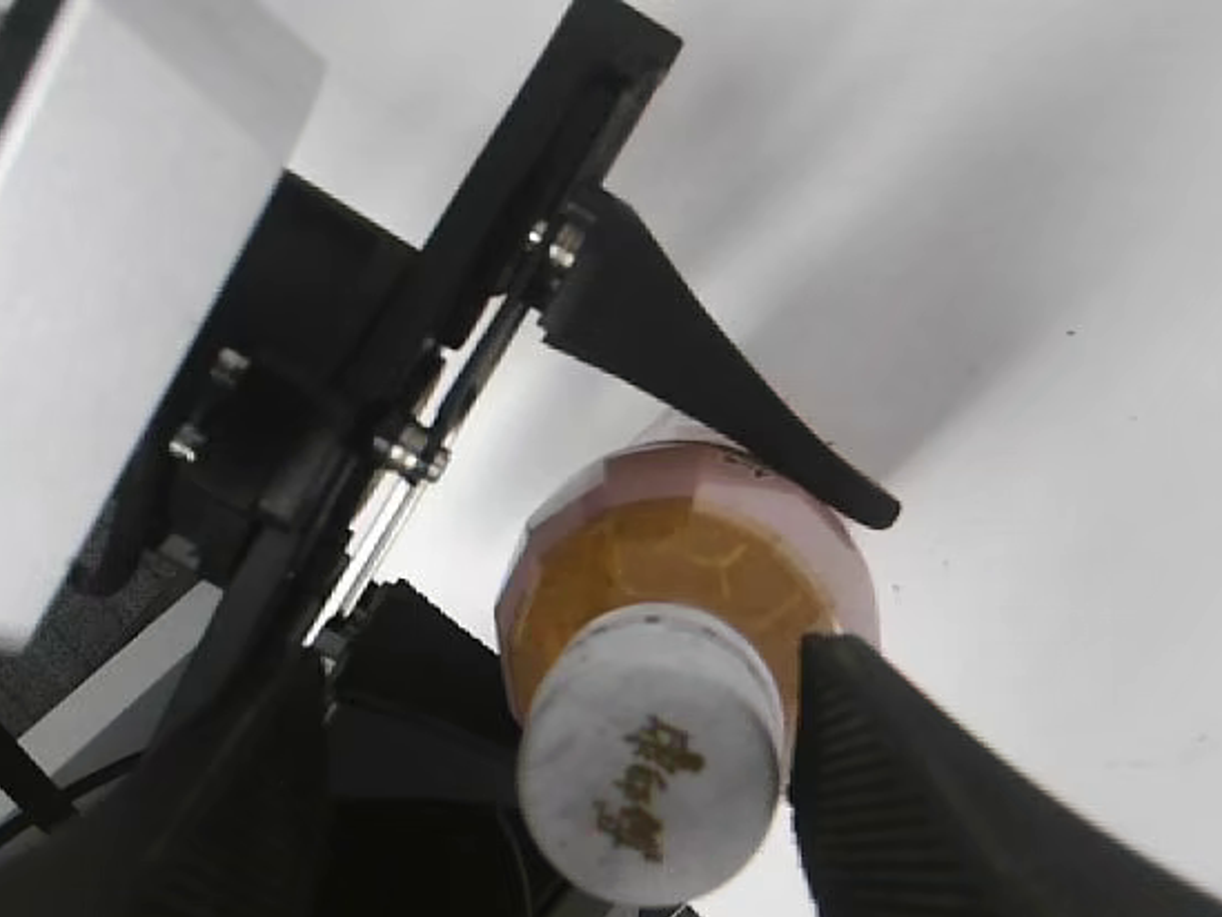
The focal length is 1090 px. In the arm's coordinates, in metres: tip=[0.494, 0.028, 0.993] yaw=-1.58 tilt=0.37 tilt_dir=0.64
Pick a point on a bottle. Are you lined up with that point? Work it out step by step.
Bottle: pixel (668, 584)
Spot straight below the gripper: (563, 721)
Error right in the image ≈ 0.007 m
Error up in the image ≈ 0.007 m
Image right, in the arm's axes = (cos(yaw), sin(yaw)) = (cos(-1.58), sin(-1.58)) = (-0.009, -1.000)
Image up, in the arm's axes = (-sin(yaw), cos(yaw)) = (1.000, -0.009)
Move = error right × image right + error up × image up = 0.007 × (-0.009, -1.000) + 0.007 × (1.000, -0.009) = (0.007, -0.007) m
Goal = tip + move = (0.494, 0.028) + (0.007, -0.007) = (0.501, 0.021) m
Length of the move = √(0.007² + (-0.007)²) = 0.010 m
Lined up (within 0.02 m)? 0.010 < 0.02, so yes
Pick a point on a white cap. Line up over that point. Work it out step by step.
White cap: pixel (653, 740)
Spot straight below the gripper: (563, 721)
Error right in the image ≈ 0.010 m
Error up in the image ≈ -0.002 m
Image right, in the arm's axes = (cos(yaw), sin(yaw)) = (cos(-1.58), sin(-1.58)) = (-0.009, -1.000)
Image up, in the arm's axes = (-sin(yaw), cos(yaw)) = (1.000, -0.009)
Move = error right × image right + error up × image up = 0.010 × (-0.009, -1.000) + (-0.002) × (1.000, -0.009) = (-0.002, -0.010) m
Goal = tip + move = (0.494, 0.028) + (-0.002, -0.010) = (0.492, 0.018) m
Length of the move = √((-0.002)² + (-0.010)²) = 0.010 m
Lined up before moving (within 0.02 m)? 0.010 < 0.02, so yes
